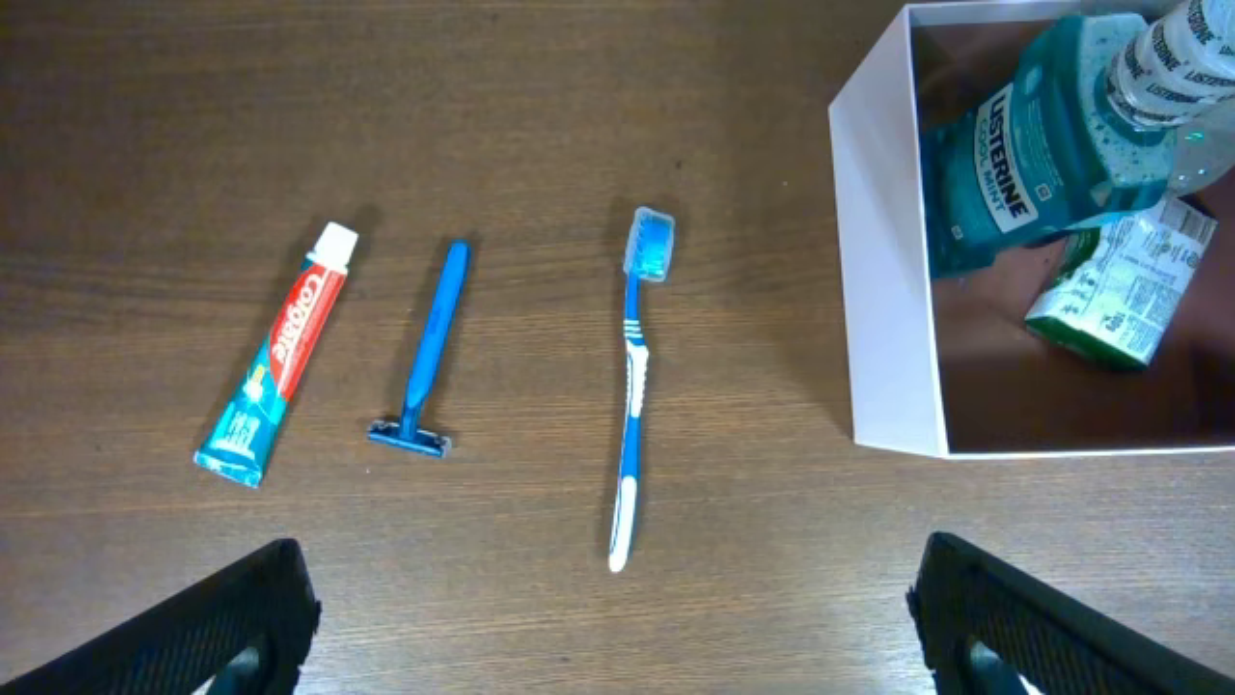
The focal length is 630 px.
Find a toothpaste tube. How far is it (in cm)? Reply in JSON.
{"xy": [234, 454], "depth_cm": 32.0}
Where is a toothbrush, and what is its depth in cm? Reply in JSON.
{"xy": [649, 244], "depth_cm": 33.0}
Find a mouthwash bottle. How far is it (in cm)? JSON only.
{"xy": [1052, 161], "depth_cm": 22.6}
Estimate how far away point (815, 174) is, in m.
0.350
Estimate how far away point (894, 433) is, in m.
0.279
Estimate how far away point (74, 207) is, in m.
0.346
